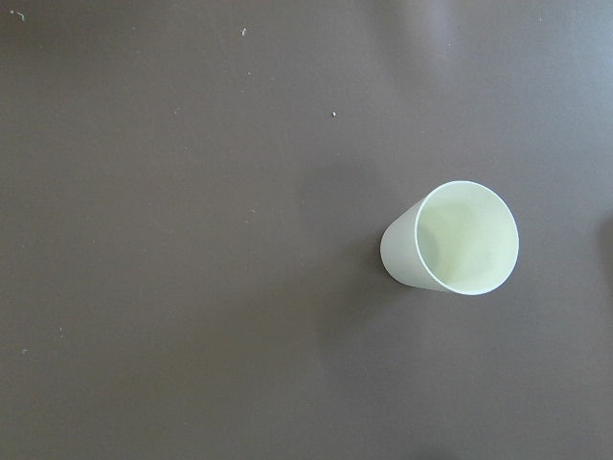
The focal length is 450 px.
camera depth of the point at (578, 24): 46 centimeters.
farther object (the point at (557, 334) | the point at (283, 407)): The point at (557, 334).
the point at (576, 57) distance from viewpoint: 45 centimeters.
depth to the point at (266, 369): 33 centimeters.
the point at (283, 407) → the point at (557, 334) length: 25 centimeters.
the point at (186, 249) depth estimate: 33 centimeters.
